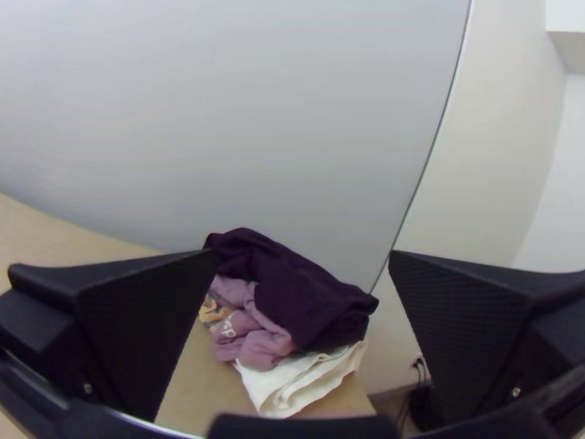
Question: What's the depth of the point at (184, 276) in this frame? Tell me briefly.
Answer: The estimated depth of the point at (184, 276) from the camera is 8.3 centimetres.

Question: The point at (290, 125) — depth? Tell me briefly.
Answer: Along the camera's viewing axis, the point at (290, 125) is 58.3 centimetres out.

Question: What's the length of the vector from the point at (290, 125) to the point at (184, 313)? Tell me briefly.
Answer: From the point at (290, 125) to the point at (184, 313) it is 55.3 centimetres.

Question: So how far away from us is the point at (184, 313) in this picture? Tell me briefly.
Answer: The point at (184, 313) lies at roughly 8.3 centimetres from the camera.

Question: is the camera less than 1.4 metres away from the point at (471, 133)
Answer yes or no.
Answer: Yes

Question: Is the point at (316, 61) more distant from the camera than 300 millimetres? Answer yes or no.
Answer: Yes

